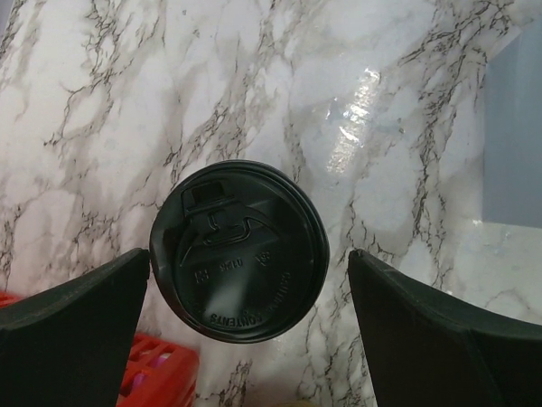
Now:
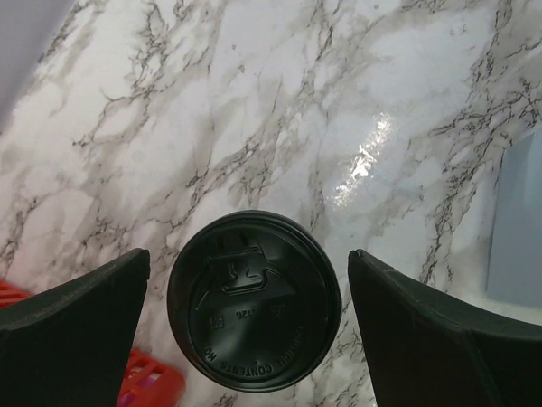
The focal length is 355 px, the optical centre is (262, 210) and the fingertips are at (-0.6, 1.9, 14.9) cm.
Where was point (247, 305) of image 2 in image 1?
[231, 256]
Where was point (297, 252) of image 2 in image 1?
[276, 196]
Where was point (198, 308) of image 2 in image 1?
[182, 265]
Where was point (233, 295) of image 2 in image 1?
[216, 247]
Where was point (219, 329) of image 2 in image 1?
[205, 283]
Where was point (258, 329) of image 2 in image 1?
[244, 279]
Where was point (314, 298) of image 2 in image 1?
[297, 241]
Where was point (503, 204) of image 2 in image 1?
[491, 121]
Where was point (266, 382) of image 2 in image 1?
[258, 331]
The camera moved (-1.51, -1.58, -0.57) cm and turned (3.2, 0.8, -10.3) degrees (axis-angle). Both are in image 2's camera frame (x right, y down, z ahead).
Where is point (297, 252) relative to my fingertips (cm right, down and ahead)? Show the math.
Match in image 1: (276, 196)
Lens distortion: small
Corrected for the turn = (276, 196) rotated by (-3.2, -0.8, 10.3) degrees = (272, 218)
Parallax in y = 218 - 252 = -34 px
Pixels from centre = 218 - 210 = 8 px
Depth = (focal length * move down - pixels from centre * move ahead) / parallax = (355 * (-1.58) - 8 * (-0.57)) / (-34) = (-560.9 - (-4.56)) / (-34) = -556.34 / (-34) = 16.4 cm
Right of the camera = (x - centre x) * depth / focal length = (297 - 262) * 16.4 / 355 = 1.6 cm
Down from the camera = (y - centre y) * depth / focal length = (252 - 210) * 16.4 / 355 = 1.9 cm
Offset = (right, down, depth) - fingertips = (1.6, 1.9, 16.4) - (-0.6, 1.9, 14.9) = (2.2, 0.0, 1.5) cm
Between the fingers? maybe
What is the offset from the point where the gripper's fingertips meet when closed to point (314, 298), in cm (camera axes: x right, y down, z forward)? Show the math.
Match in image 1: (297, 241)
Lens distortion: small
Corrected for the turn = (297, 241) rotated by (-3.2, -0.8, 10.3) degrees = (284, 266)
Parallax in y = 266 - 298 = -32 px
Pixels from centre = 266 - 210 = 56 px
Depth = (focal length * move down - pixels from centre * move ahead) / parallax = (355 * (-1.58) - 56 * (-0.57)) / (-32) = (-560.9 - (-31.92)) / (-32) = -528.98 / (-32) = 16.5 cm
Right of the camera = (x - centre x) * depth / focal length = (314 - 262) * 16.5 / 355 = 2.4 cm
Down from the camera = (y - centre y) * depth / focal length = (298 - 210) * 16.5 / 355 = 4.1 cm
Offset = (right, down, depth) - fingertips = (2.4, 4.1, 16.5) - (-0.6, 1.9, 14.9) = (3.0, 2.2, 1.6) cm
Between the fingers? no
